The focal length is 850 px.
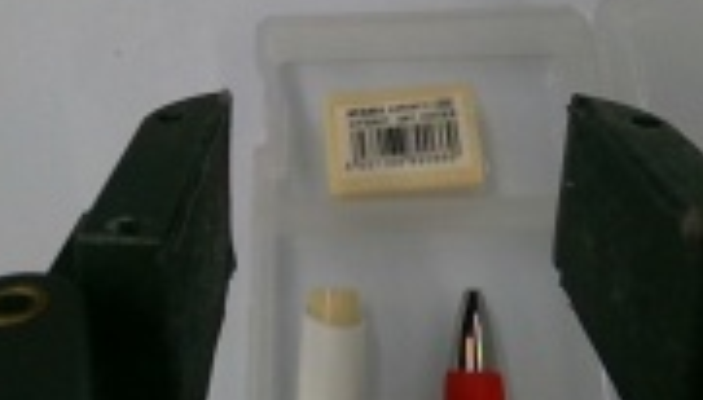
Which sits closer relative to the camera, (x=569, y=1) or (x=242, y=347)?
(x=242, y=347)

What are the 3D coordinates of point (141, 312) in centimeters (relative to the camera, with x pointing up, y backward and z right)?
(-1.0, -7.5, -1.8)

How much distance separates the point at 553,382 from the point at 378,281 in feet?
0.132

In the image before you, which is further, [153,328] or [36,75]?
[36,75]

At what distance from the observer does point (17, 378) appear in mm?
63

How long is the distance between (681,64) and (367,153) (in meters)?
0.075

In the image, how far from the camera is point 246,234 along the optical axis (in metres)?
0.187

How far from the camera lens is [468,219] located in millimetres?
187

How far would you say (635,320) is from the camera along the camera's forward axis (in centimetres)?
8.7

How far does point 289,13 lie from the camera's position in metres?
0.202

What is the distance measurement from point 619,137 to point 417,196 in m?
0.090

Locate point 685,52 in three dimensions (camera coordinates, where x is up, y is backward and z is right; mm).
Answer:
(33, -190, 75)

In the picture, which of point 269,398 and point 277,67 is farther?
point 277,67

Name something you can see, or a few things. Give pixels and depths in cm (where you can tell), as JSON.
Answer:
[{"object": "eraser", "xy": [405, 141], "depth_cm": 17.7}, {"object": "open clear plastic case", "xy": [421, 48]}]

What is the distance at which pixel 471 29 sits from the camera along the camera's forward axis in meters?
0.199

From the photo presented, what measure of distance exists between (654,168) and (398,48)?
0.119m

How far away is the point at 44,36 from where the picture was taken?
20.2 centimetres

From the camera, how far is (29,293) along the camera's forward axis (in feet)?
0.236
